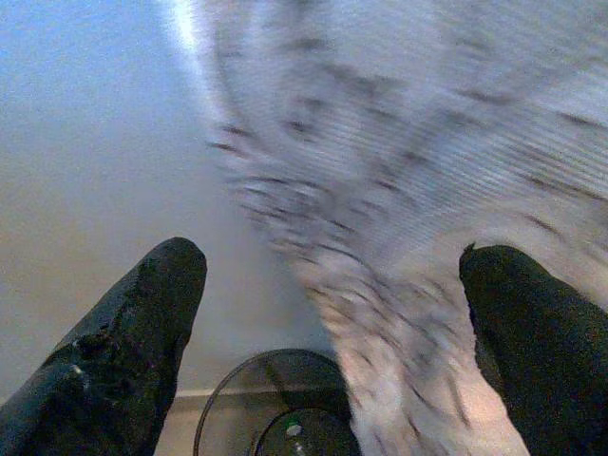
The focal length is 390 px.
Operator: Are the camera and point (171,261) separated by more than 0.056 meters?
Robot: Yes
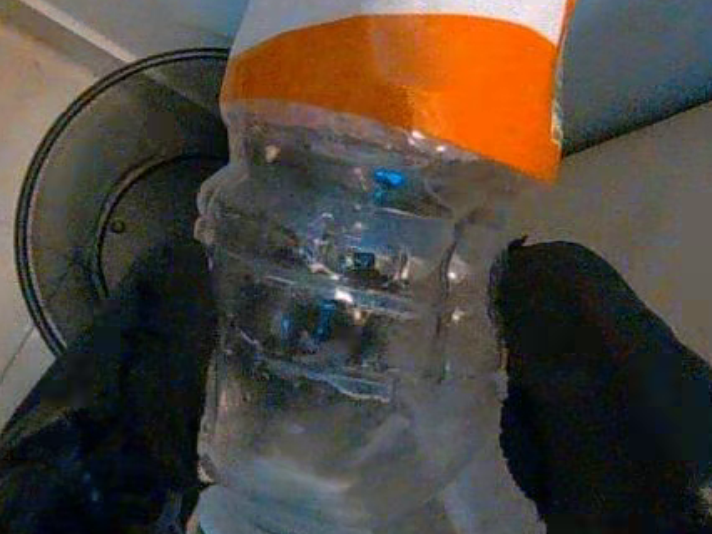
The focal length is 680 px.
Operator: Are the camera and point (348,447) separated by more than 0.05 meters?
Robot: Yes
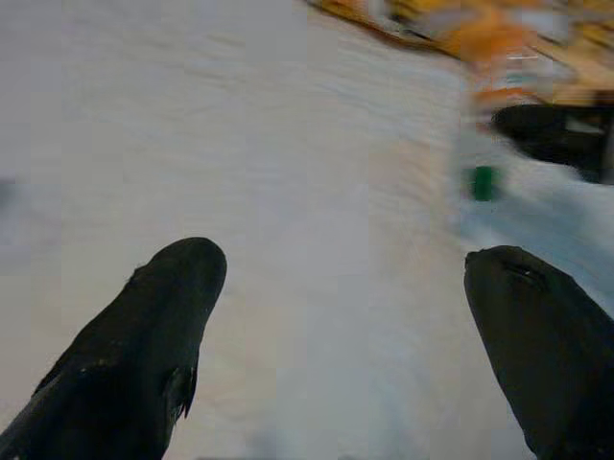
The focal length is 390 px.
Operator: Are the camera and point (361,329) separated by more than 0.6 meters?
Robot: No
